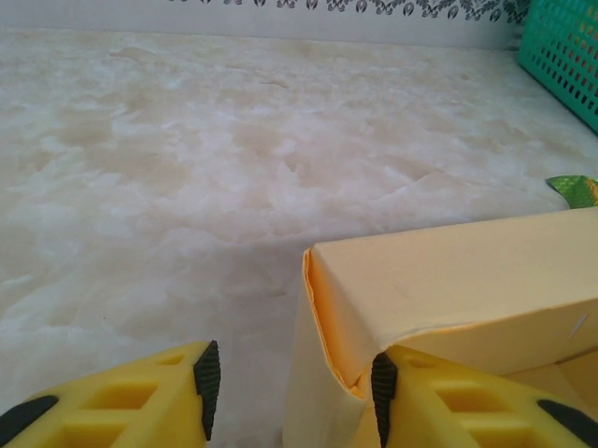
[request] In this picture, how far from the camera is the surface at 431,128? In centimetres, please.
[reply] roughly 34.0cm
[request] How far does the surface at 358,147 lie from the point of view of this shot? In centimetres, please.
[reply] roughly 30.6cm
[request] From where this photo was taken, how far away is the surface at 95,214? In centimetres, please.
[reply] roughly 23.0cm
